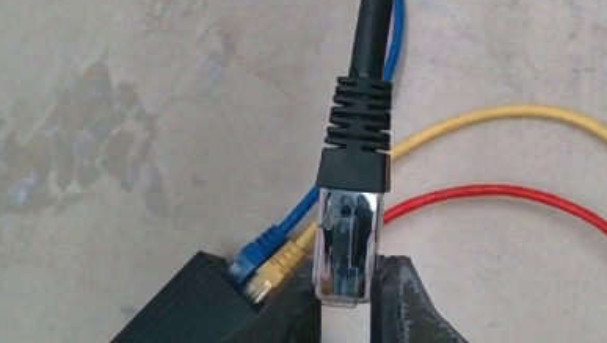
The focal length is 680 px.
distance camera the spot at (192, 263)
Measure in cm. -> 35 centimeters
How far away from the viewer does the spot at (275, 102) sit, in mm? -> 390 millimeters
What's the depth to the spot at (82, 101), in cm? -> 43 centimeters
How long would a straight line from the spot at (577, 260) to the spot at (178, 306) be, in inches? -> 8 inches
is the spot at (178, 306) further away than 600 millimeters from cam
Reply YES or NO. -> NO
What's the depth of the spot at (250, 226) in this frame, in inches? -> 15 inches
